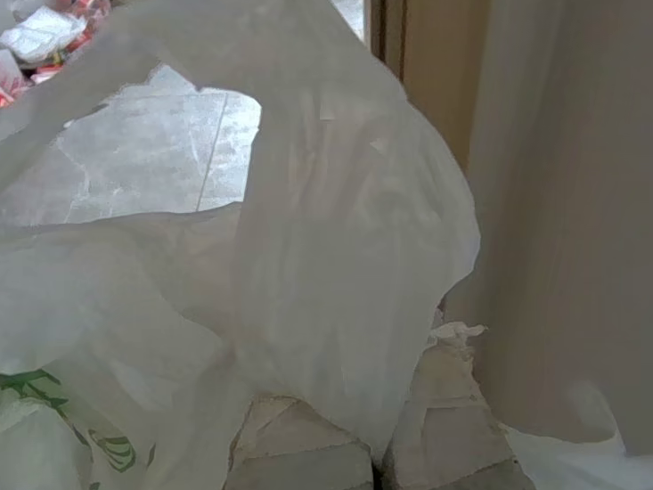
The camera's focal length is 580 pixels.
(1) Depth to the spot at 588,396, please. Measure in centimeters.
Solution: 46.9 centimeters
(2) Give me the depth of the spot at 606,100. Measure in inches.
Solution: 16.8 inches
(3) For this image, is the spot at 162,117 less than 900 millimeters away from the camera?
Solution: nope
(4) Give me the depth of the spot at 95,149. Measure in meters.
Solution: 1.549 meters
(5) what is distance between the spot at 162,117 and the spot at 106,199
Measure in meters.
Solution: 0.390 meters
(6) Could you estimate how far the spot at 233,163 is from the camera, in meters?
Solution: 1.467 meters
